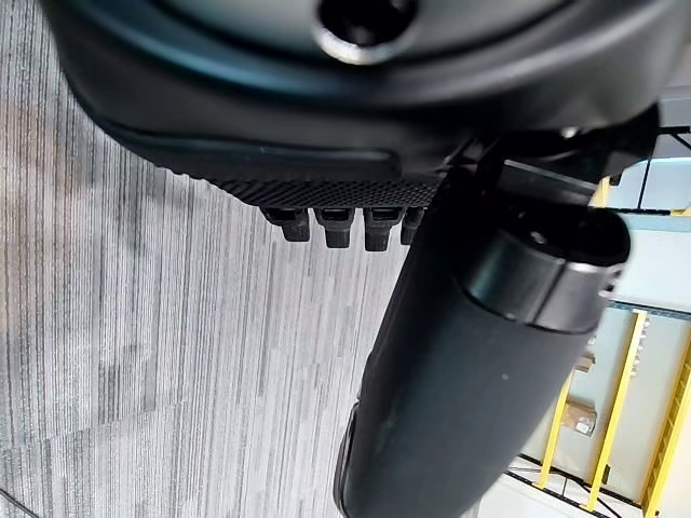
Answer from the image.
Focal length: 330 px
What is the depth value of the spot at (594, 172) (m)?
0.057 metres
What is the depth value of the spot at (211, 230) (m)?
0.717 metres
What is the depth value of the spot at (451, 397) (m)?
0.068 metres
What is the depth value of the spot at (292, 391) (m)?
1.039 metres
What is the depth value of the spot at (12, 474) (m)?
0.510 metres
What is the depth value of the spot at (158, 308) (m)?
0.658 metres
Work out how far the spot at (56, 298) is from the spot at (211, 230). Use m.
0.282 metres
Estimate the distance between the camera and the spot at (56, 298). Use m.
0.528 metres
